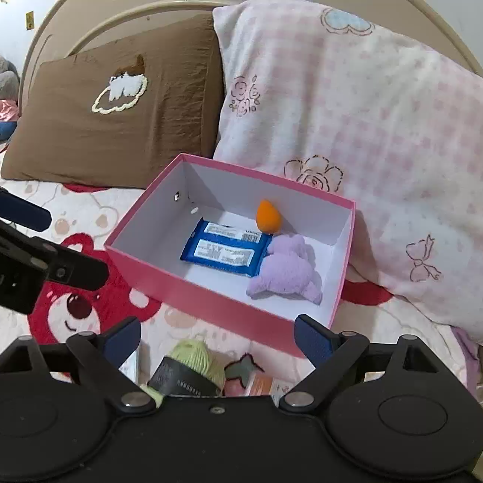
Which is farther away in this picture, the purple plush or the pink box?
Answer:
purple plush
Figure out whether the blue packet or the green yarn ball is nearer the camera.
Answer:
green yarn ball
distance from the orange egg-shaped sponge at (268, 215) to the purple plush at (288, 268) in centimetres? Digits only.
Answer:
8.9
How wide should I open the fingers to get around the orange egg-shaped sponge in centimetres? Digits only.
Answer:
4.1
How far is the orange egg-shaped sponge from where the picture was taken in centimetres? Digits only.
Answer:
41.4
